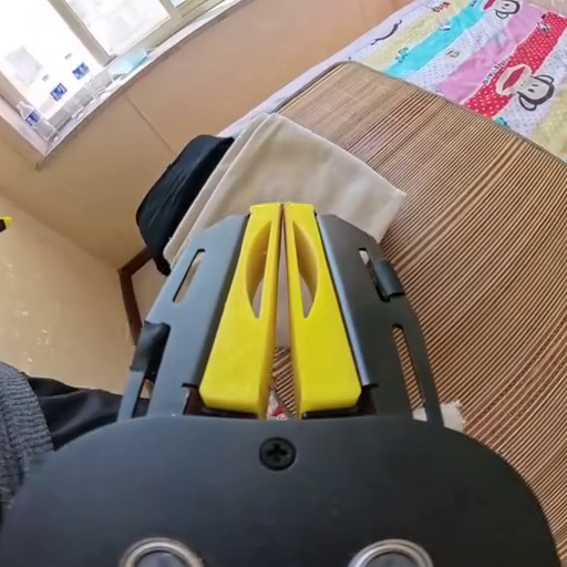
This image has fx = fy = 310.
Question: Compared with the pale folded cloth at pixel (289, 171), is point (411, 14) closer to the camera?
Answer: no

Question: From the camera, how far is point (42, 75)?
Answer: about 0.878 metres

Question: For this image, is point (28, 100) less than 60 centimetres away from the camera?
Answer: no

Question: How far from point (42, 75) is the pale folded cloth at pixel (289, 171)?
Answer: about 1.315 metres

